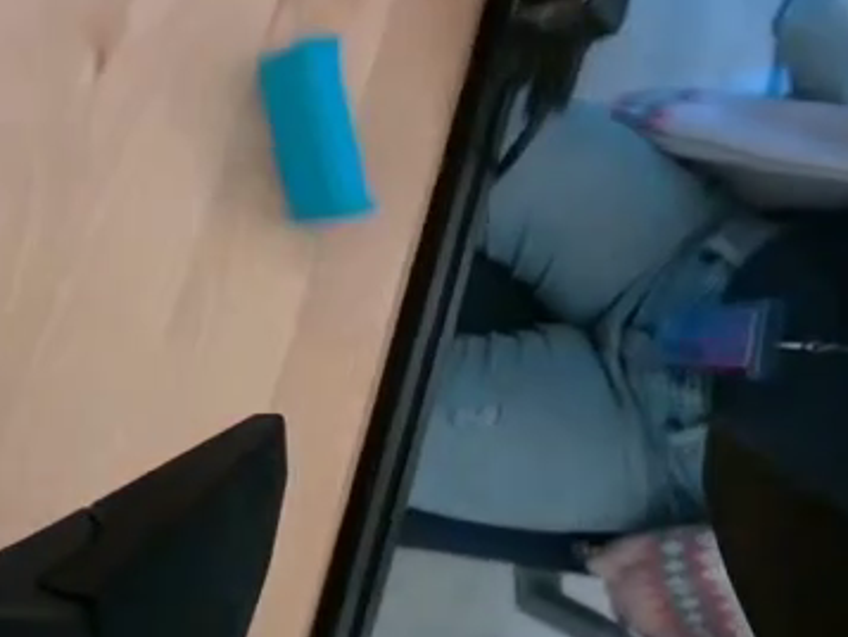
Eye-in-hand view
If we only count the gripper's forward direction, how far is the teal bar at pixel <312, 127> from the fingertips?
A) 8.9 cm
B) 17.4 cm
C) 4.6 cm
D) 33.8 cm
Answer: B
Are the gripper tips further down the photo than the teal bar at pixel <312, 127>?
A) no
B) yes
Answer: B
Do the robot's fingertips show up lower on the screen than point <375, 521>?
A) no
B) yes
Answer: A
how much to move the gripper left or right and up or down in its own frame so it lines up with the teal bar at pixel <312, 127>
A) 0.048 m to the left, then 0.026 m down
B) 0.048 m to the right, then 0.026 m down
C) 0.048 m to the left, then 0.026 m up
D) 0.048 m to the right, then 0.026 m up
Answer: C
